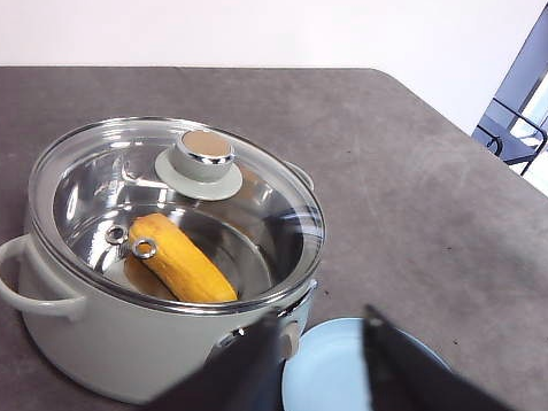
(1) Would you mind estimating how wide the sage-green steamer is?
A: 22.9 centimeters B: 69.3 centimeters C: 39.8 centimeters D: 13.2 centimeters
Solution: A
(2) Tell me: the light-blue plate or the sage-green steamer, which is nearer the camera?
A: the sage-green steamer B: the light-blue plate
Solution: A
